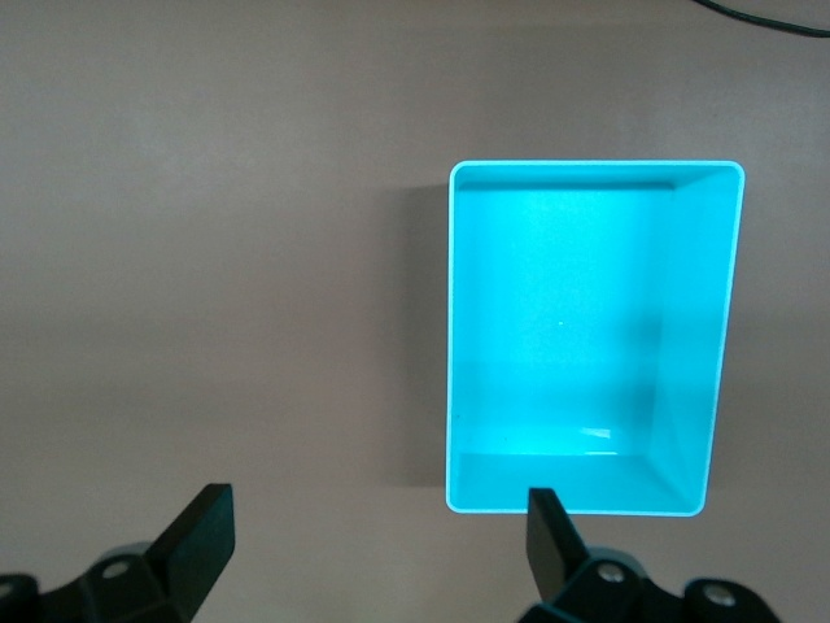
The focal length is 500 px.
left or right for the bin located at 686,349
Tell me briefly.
Right, no doubt.

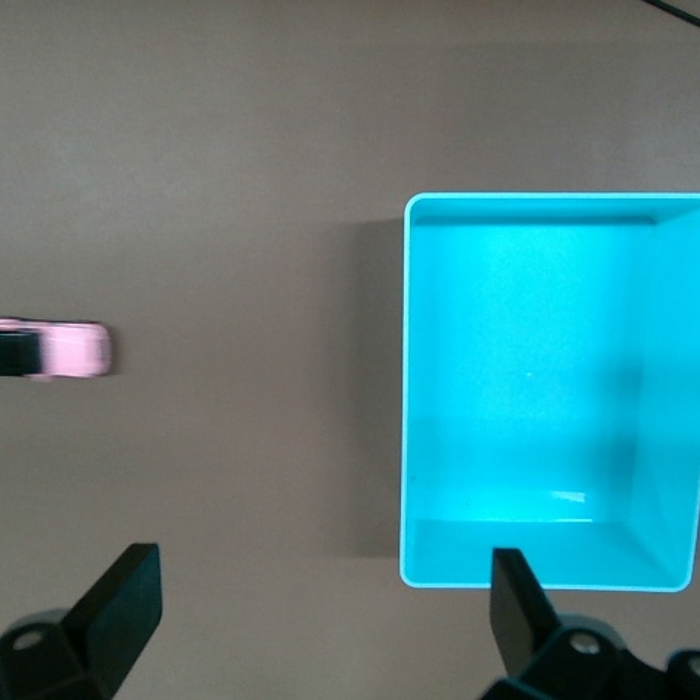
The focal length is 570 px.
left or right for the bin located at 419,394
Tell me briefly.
Right, no doubt.

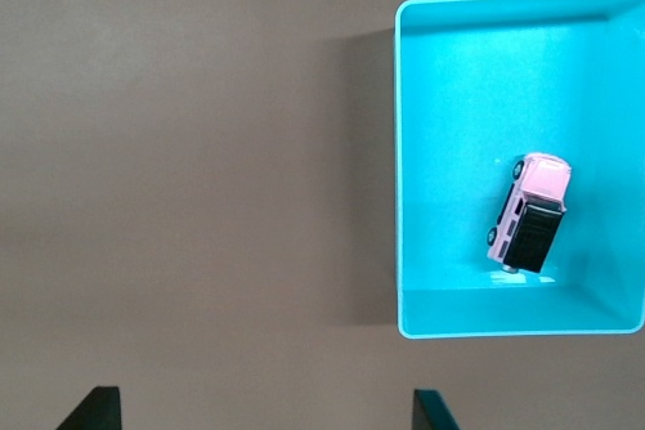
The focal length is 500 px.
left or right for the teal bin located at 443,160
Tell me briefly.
Right, no doubt.

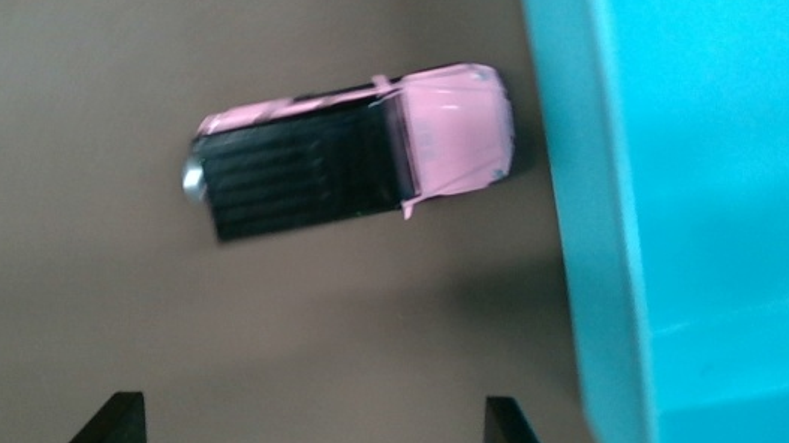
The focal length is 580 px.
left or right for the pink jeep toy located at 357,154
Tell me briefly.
Right, no doubt.

